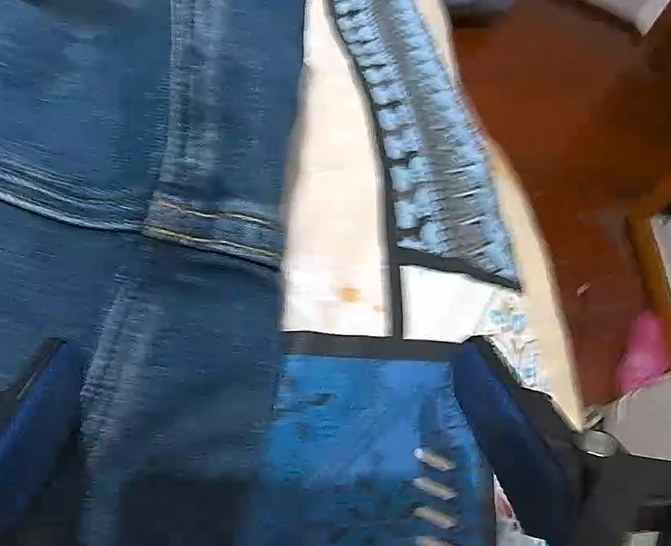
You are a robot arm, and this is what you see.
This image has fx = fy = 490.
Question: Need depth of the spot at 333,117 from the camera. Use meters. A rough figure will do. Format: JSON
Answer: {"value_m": 0.19}

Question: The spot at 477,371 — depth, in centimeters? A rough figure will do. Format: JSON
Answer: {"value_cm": 11}

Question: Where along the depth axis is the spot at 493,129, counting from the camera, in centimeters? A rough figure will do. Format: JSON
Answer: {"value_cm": 110}

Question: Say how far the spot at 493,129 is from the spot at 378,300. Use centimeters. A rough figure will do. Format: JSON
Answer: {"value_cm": 106}

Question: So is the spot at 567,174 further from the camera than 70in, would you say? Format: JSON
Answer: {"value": false}

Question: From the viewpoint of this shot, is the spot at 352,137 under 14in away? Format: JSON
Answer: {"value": true}

